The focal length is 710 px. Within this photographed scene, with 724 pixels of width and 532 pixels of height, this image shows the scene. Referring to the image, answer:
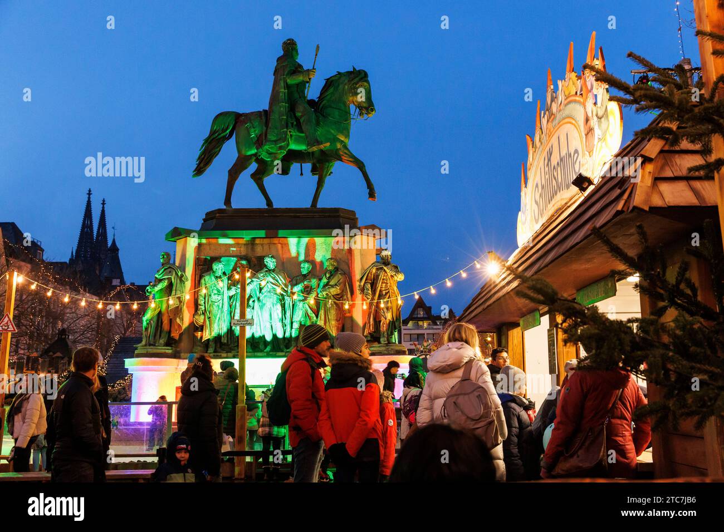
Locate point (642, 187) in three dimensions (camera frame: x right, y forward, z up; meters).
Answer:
(2.25, 5.69, 0.63)

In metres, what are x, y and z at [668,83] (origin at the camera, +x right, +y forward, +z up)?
(1.50, 3.48, 0.89)

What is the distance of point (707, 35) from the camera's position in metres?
3.21

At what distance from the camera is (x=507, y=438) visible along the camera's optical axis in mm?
6434

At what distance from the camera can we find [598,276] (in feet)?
31.6

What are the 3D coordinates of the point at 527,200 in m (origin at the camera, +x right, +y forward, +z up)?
(4.01, 17.25, 1.59)

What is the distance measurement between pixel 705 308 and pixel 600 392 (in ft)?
5.61

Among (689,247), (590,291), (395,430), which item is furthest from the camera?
(590,291)

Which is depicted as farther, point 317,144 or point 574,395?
point 317,144

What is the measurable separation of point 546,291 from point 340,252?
51.9 feet

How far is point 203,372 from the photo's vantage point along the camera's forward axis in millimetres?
7688

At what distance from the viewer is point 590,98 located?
11.9m

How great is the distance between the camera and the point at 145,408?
37.6ft

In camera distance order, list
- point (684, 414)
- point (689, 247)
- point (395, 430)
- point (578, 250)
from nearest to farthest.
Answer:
1. point (684, 414)
2. point (689, 247)
3. point (395, 430)
4. point (578, 250)

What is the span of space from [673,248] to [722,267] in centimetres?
341

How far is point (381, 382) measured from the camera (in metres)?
8.12

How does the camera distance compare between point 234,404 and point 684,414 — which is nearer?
point 684,414

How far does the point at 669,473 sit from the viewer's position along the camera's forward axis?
22.7 ft

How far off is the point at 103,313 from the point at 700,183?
44598 millimetres

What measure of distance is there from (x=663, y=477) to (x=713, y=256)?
4198 mm

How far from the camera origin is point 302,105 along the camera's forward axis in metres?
19.2

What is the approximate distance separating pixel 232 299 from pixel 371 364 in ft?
41.3

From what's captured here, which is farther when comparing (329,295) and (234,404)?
(329,295)
